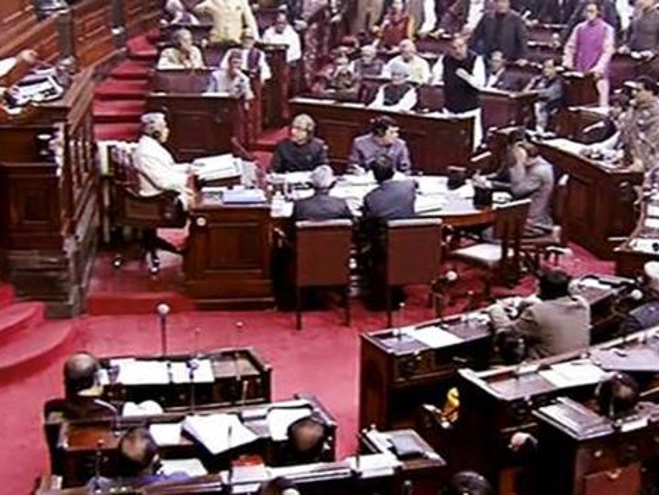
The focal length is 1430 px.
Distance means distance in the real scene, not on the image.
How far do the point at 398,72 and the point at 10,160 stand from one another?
5867 mm

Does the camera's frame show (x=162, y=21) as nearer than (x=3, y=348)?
No

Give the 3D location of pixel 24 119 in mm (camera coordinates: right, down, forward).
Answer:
(-2131, -893, 10060)

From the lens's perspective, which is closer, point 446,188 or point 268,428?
point 268,428

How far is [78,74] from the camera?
483 inches

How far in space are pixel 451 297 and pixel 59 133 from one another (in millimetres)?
3328

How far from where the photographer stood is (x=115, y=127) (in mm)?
15096

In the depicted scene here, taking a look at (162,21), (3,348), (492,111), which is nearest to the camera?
(3,348)

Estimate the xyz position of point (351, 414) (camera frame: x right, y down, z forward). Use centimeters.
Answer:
(14, 106, 910)

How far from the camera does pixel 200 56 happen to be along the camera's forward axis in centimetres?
1531

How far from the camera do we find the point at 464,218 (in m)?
11.2

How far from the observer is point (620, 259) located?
427 inches

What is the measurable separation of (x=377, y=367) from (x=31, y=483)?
80.9 inches

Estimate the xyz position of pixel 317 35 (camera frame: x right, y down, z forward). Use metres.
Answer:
(-0.16, -2.80, 18.96)

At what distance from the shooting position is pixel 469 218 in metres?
11.2

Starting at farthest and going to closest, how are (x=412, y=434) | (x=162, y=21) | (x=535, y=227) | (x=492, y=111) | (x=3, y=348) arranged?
(x=162, y=21), (x=492, y=111), (x=535, y=227), (x=3, y=348), (x=412, y=434)

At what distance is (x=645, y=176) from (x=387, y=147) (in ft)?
7.32

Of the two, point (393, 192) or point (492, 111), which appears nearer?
point (393, 192)

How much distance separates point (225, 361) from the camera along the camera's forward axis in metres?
8.24

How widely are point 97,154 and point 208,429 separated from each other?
17.3ft

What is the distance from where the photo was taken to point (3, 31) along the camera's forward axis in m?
12.7

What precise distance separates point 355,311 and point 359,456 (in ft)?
15.3

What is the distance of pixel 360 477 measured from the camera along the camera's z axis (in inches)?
246
